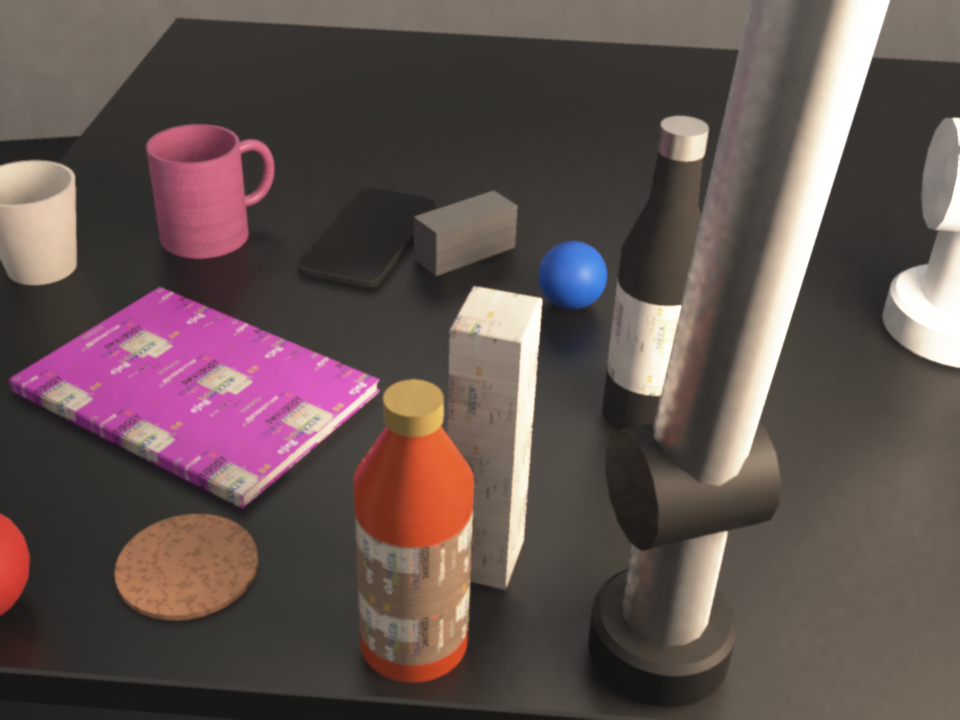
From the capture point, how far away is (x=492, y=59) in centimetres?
141.5

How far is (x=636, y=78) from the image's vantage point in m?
1.381

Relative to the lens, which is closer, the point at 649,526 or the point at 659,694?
the point at 649,526

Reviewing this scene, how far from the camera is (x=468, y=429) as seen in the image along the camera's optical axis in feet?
2.120

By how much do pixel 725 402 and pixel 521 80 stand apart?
2.984 feet

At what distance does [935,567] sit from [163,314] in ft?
1.974

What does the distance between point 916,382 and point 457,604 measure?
1.508 feet

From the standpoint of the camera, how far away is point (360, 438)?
0.826 m

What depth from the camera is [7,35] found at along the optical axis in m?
3.117

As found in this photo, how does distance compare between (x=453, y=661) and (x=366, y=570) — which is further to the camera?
(x=453, y=661)

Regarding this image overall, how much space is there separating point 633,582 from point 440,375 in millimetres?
304

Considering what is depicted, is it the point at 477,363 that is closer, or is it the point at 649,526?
the point at 649,526

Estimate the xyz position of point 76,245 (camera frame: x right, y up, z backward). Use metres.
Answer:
(-0.360, 0.102, -1.028)

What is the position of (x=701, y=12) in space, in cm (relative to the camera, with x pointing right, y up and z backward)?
(67.7, 106.3, -352.4)

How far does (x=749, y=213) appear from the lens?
0.463m

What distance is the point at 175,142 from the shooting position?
3.362 ft

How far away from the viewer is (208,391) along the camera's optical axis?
0.846 m
